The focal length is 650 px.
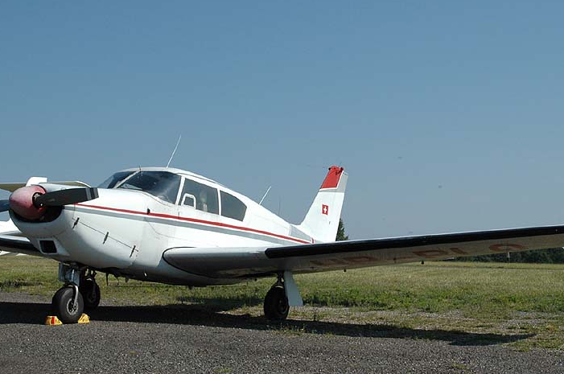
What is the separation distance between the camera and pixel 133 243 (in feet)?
33.0

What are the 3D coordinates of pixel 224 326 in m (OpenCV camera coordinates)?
(-0.90, 2.19, 10.13)

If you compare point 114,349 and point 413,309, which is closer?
point 114,349

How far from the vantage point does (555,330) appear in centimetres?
997

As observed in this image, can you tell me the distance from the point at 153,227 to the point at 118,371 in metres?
4.88

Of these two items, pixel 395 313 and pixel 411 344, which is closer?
pixel 411 344

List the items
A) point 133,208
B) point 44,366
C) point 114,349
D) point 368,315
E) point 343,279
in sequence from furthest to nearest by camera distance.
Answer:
point 343,279 → point 368,315 → point 133,208 → point 114,349 → point 44,366

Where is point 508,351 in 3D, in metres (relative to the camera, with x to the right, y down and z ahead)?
(2.61, 1.90, 7.68)

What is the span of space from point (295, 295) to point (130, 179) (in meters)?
3.51

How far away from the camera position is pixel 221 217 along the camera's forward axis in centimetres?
1203

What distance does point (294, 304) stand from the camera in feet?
37.0

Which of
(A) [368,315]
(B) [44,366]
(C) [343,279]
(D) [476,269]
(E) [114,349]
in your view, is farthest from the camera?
(D) [476,269]

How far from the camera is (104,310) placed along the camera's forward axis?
12271mm

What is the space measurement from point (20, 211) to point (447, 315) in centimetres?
797

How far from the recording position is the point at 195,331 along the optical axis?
346 inches

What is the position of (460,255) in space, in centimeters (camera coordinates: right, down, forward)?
(277, 107, 1036)

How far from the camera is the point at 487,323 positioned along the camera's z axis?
11.1 m

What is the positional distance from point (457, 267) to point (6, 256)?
30789mm

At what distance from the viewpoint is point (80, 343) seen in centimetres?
723

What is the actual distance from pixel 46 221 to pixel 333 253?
14.7ft

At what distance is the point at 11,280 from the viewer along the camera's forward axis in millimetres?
21048

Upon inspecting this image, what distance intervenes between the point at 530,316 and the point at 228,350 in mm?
7210

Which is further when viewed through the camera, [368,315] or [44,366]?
[368,315]
